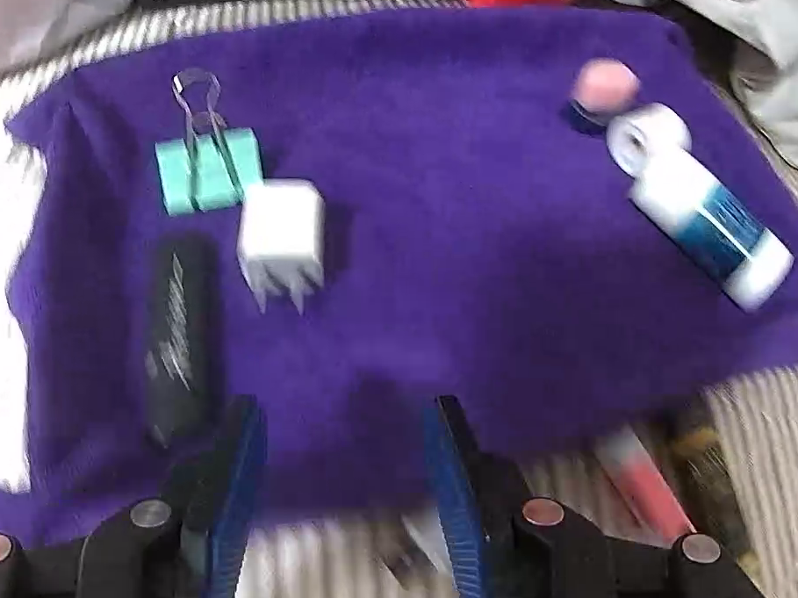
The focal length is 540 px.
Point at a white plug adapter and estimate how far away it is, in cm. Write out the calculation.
Position in the image: (282, 235)
Opposite edges: (279, 296), (282, 179)
Size in the image = sqrt((282 - 279)^2 + (296 - 179)^2) = 117 px
Physical size ≈ 4.3 cm
Depth = focal length * physical size / size in the image = 540 * 4.3 / 117 = 19.8 cm
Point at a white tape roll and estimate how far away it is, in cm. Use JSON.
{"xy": [649, 134], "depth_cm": 21.8}
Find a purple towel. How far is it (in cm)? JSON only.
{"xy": [442, 209], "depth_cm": 22.3}
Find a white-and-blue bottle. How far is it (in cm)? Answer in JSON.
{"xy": [710, 226], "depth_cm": 19.3}
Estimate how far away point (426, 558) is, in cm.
15.6
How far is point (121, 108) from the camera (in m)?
0.23
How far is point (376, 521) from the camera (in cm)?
16.2
